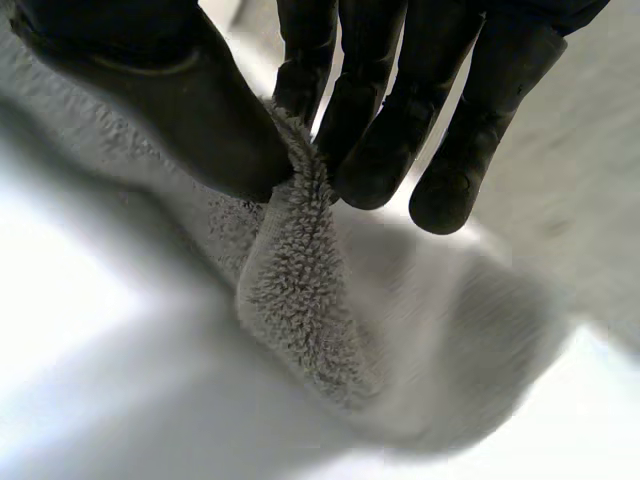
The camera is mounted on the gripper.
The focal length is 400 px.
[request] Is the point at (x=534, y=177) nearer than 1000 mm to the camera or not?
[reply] Yes
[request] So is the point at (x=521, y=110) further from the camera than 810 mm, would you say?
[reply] No
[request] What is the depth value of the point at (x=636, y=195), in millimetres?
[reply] 515 mm
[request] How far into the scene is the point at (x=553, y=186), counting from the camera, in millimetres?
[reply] 569 mm
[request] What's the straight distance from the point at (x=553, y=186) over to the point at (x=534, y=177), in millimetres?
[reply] 29 mm
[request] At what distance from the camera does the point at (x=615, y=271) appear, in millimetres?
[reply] 536 mm
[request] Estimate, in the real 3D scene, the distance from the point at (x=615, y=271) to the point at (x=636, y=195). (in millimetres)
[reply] 105 mm
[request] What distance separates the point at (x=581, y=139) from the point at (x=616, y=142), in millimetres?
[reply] 40 mm
